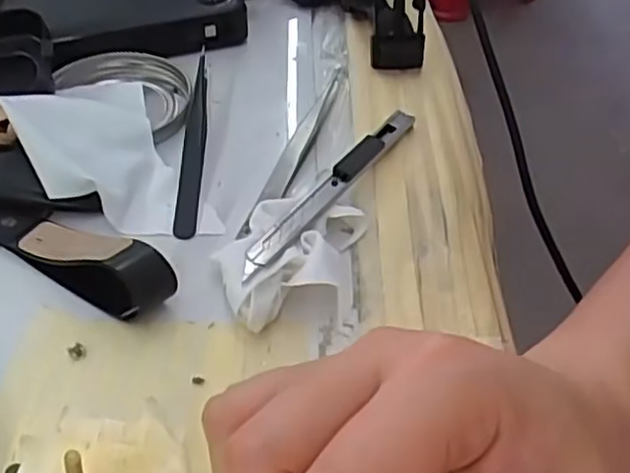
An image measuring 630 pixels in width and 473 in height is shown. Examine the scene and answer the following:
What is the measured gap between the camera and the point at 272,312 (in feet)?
0.873

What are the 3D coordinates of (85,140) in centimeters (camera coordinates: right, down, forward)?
(-10.9, -4.6, 32.3)

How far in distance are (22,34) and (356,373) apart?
0.938ft

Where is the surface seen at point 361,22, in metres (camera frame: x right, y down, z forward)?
(0.028, -0.131, 0.421)

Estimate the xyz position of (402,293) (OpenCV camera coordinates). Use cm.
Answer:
(3.6, 2.4, 28.4)

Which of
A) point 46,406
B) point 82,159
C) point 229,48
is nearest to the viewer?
point 46,406

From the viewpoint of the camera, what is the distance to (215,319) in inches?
10.81

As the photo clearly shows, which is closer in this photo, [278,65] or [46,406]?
[46,406]

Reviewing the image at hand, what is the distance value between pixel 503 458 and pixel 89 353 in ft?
0.545

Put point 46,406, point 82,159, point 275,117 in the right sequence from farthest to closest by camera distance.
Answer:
point 275,117 > point 82,159 > point 46,406

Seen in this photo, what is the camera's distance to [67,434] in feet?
0.666

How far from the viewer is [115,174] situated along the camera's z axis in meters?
0.313

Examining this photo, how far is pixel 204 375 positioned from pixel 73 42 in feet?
0.720

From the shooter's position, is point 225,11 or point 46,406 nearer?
point 46,406

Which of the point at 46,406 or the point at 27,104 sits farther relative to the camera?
the point at 27,104

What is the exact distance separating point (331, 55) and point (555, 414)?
0.297 metres

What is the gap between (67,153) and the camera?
305 millimetres

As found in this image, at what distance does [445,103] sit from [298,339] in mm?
177

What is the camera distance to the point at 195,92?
366mm

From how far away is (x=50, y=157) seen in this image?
0.983 feet

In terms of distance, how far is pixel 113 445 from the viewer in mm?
198

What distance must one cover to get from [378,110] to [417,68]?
0.044 meters

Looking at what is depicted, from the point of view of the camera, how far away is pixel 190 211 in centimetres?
31.4
